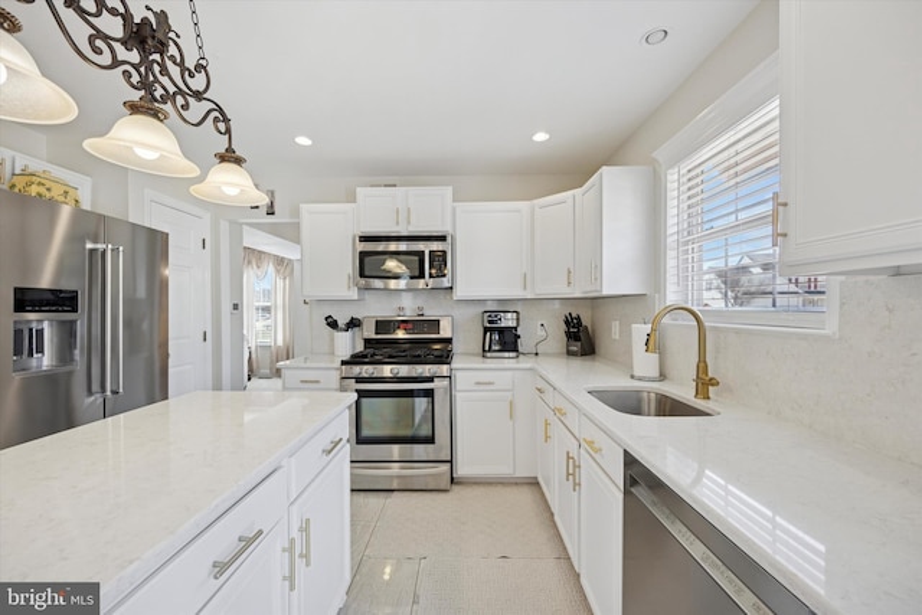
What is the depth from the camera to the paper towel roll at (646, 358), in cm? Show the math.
Opposite edges: (645, 324), (646, 380)
Real size across the line of sight ≈ 31.1 cm
Size in the image = √((646 − 645)² + (380 − 324)²) = 56 px
Focal length ≈ 370 px
Depth = focal length × real size ÷ size in the image = 370 × 31.1 ÷ 56 = 205.5 cm
